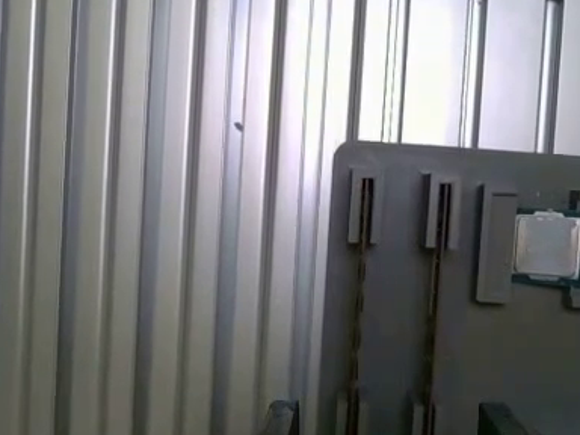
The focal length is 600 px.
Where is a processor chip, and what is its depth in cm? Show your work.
Position in the image: (549, 237)
Edges: (546, 282), (552, 211)
Size in the image = √((552 − 546)² + (282 − 211)²) = 71 px
True size ≈ 3.5 cm
Distance = focal length × true size / size in the image = 600 × 3.5 / 71 = 29.6 cm
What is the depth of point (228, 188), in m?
0.30
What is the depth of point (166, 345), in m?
0.30
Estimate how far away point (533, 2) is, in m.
0.30
